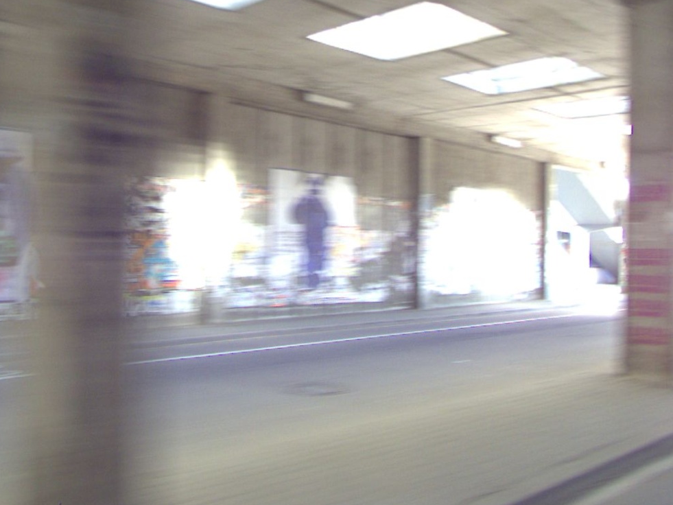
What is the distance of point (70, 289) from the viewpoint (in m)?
2.65

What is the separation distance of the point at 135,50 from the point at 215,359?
23.0ft

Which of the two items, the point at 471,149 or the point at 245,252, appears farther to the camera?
the point at 471,149

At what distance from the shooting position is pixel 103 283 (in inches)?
108

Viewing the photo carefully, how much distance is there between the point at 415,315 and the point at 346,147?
4276 mm

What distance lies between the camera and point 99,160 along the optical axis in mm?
2722

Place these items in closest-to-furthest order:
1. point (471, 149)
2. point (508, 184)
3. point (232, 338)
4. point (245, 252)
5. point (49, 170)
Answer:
point (49, 170) → point (232, 338) → point (245, 252) → point (471, 149) → point (508, 184)

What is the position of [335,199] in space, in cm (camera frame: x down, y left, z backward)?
(-123, 5, -1657)

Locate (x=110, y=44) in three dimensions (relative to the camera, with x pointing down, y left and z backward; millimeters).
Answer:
(-849, 955, -2754)

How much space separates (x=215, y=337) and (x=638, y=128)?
720 centimetres

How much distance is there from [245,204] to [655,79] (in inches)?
332

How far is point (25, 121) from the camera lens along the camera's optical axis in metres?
2.61

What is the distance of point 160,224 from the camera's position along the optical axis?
41.7 ft

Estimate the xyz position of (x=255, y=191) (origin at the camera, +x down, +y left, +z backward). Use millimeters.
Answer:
(-1271, 1774, -14600)

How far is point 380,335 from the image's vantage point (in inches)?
497

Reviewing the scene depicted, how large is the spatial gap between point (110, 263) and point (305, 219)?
13.0 m

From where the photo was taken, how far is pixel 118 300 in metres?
2.80

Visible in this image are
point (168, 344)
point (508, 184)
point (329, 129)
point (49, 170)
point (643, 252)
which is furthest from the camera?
point (508, 184)

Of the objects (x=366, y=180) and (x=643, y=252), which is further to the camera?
(x=366, y=180)

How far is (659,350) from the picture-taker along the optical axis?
7944 millimetres

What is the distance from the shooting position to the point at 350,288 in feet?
55.7

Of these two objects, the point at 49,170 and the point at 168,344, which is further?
the point at 168,344

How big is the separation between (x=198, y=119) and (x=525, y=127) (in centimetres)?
1089
